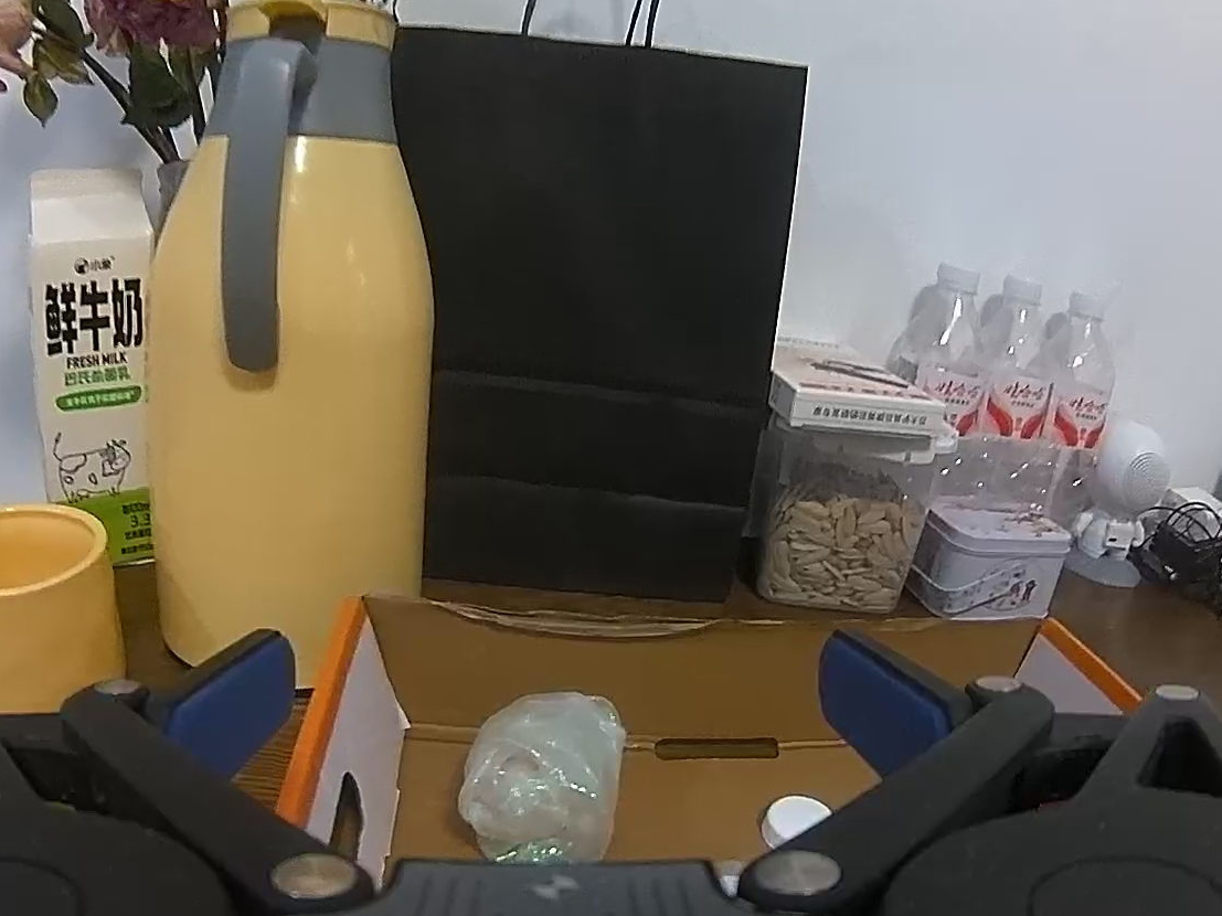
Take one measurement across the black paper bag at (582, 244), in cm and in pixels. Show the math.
True size ≈ 32.2 cm
Edges: (550, 587), (602, 45)
Size in the image = √((602 - 550)² + (587 - 45)²) = 544 px
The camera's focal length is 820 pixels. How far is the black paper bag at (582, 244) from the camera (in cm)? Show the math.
Depth = focal length · true size / size in the image = 820 · 32.2 / 544 = 48.5 cm
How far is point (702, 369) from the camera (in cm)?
46.5
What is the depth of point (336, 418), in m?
0.333
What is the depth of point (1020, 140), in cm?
53.6
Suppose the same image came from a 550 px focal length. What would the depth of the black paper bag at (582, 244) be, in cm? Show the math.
Depth = focal length · true size / size in the image = 550 · 32.2 / 544 = 32.6 cm
